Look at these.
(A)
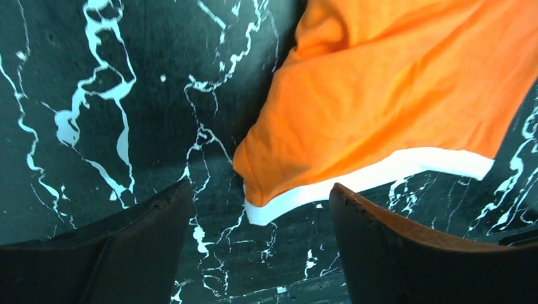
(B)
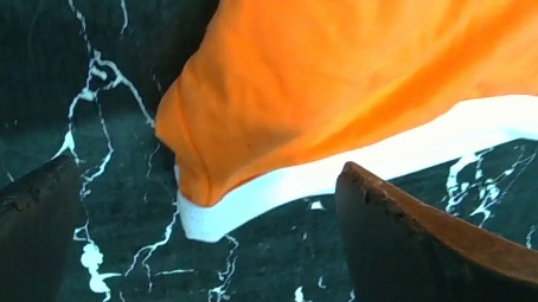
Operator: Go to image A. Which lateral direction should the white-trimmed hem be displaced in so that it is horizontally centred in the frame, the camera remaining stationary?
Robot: left
